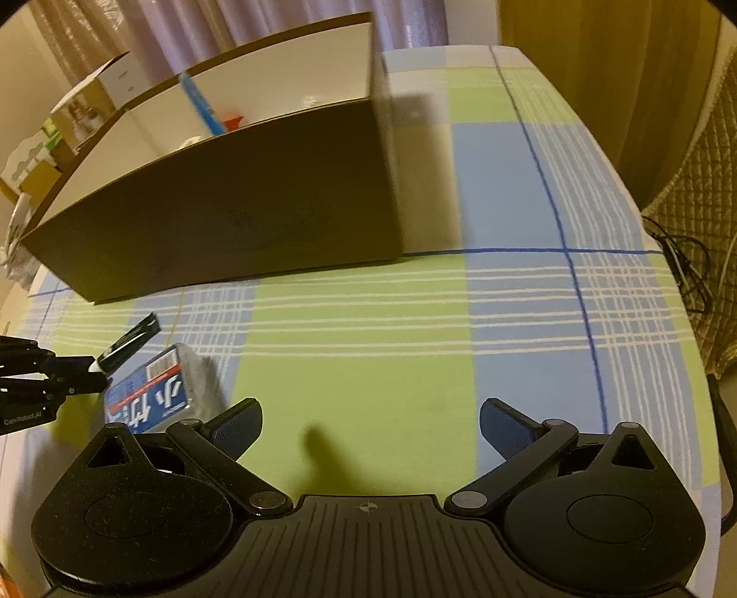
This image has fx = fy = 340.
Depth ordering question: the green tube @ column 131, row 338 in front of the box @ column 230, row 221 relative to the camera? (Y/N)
N
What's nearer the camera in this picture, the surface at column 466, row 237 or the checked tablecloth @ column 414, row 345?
The checked tablecloth @ column 414, row 345 is closest.
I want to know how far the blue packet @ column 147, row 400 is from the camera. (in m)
The blue packet @ column 147, row 400 sits about 0.180m away.
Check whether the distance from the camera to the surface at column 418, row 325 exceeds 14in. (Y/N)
N
